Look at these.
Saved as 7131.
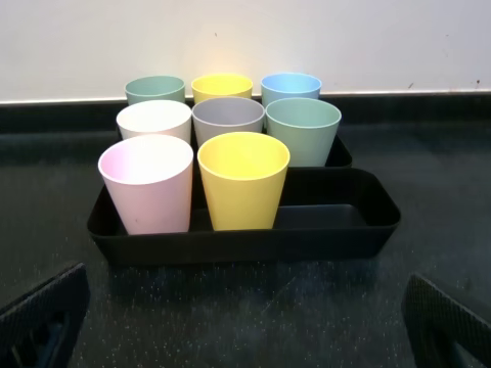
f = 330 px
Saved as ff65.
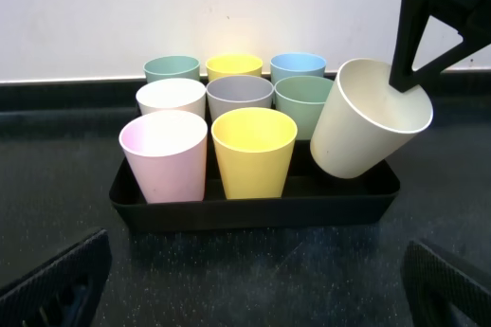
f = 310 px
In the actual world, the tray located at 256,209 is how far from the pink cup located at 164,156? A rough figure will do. approx 0.09m
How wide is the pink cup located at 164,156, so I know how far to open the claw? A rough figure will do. 0.06m, roughly.
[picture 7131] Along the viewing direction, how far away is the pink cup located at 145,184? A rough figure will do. Depth: 0.24m.
